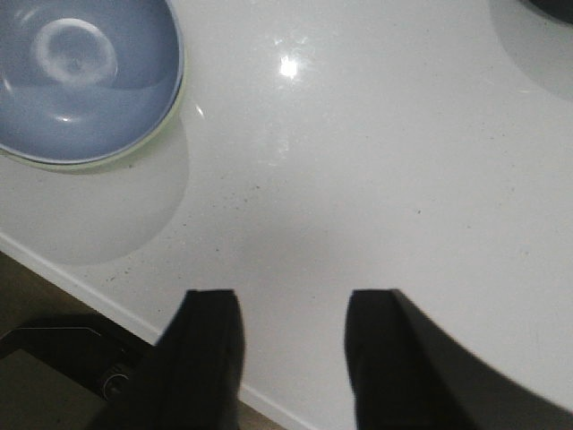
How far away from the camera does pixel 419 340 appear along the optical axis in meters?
0.086

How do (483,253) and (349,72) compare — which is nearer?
(483,253)

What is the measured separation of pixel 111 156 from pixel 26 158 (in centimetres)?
4.7

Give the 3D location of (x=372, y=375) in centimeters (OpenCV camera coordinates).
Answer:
(1.8, 3.4, 8.8)

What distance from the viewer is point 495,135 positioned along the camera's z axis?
0.340 meters

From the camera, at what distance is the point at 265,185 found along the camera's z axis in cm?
31.6

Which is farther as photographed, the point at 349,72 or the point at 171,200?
the point at 349,72

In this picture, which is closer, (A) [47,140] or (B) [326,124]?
(A) [47,140]

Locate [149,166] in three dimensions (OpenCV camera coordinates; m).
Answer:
(-0.096, -0.027, 0.314)

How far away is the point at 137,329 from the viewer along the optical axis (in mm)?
286

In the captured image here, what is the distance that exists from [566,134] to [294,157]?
8.40 inches

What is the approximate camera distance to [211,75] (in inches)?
13.23

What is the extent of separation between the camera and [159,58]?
0.294 metres

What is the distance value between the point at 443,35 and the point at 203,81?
197mm

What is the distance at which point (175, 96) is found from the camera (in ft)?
0.894

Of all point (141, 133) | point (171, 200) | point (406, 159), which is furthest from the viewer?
point (406, 159)

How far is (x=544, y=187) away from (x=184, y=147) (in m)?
0.268

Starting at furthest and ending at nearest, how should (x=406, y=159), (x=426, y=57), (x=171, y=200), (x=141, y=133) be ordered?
(x=426, y=57), (x=406, y=159), (x=171, y=200), (x=141, y=133)

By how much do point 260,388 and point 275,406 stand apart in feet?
0.047

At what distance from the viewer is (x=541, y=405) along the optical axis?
0.070 meters

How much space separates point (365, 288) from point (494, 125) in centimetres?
16.5

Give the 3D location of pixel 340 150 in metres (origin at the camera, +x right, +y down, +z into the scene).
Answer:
(0.042, -0.041, 0.328)

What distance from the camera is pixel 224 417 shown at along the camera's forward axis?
80 mm
